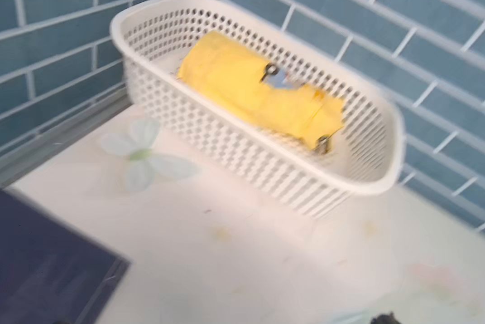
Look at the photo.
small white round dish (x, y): can't see any small white round dish
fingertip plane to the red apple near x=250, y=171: red apple not found
